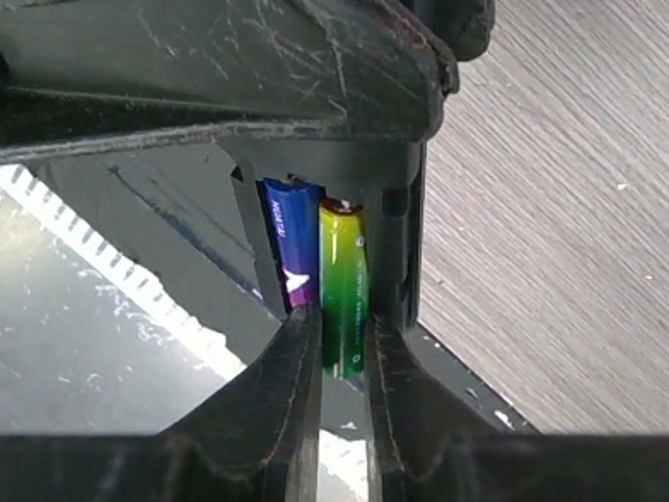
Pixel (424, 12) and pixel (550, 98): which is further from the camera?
pixel (550, 98)
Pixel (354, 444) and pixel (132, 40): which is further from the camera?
pixel (354, 444)
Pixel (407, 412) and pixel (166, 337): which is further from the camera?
pixel (166, 337)
